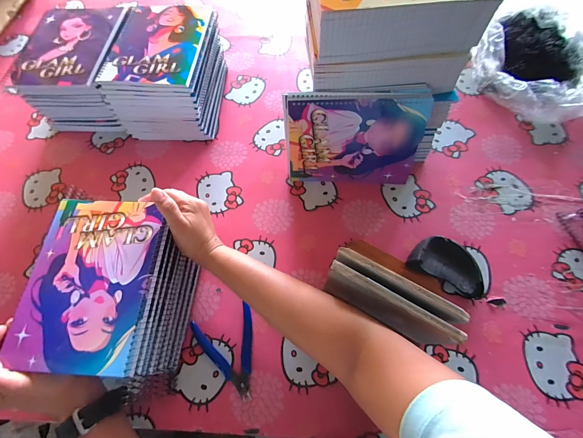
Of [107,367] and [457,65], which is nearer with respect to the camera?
[107,367]

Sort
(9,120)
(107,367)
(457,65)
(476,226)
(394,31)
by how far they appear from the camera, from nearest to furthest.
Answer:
(107,367), (394,31), (457,65), (476,226), (9,120)

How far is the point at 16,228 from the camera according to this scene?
0.483m

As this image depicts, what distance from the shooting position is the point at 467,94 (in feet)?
1.870

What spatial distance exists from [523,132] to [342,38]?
0.413 meters

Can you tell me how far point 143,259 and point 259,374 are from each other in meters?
0.212

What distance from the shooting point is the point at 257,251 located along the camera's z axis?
0.453m

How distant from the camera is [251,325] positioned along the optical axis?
1.325ft

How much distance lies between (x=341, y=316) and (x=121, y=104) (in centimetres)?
47.8

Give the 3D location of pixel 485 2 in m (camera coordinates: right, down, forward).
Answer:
(0.211, -0.236, 0.313)

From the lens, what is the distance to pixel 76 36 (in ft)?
1.648

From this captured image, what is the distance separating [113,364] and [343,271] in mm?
260

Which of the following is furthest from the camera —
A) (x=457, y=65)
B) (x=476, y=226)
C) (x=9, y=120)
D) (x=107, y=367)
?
(x=9, y=120)

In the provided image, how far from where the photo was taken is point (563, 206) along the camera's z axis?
452 millimetres

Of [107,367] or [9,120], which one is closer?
[107,367]

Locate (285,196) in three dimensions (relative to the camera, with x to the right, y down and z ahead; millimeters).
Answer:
(-10, -39, 489)

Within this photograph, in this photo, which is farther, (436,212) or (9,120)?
(9,120)

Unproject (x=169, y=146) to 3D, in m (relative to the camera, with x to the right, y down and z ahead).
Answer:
(-0.233, -0.138, 0.549)

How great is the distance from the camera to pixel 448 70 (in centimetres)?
38.2

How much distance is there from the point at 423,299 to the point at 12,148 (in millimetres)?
760

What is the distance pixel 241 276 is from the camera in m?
0.347

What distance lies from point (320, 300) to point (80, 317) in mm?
266

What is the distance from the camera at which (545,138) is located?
52.4 centimetres
